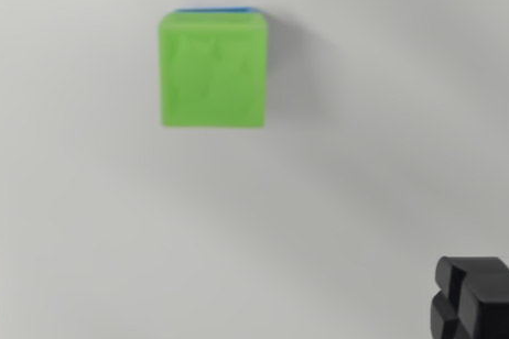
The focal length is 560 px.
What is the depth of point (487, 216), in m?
0.419
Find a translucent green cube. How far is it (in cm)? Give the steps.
Pixel: (212, 48)
Endpoints: (161, 68), (266, 68)
Span in the image = 266 − 161 = 105 px
Actual span ≈ 5.2 cm
Distance = focal length × actual span ÷ span in the image = 560 × 5.2 ÷ 105 = 27.7 cm
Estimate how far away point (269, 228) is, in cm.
42.2
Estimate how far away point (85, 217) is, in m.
0.418
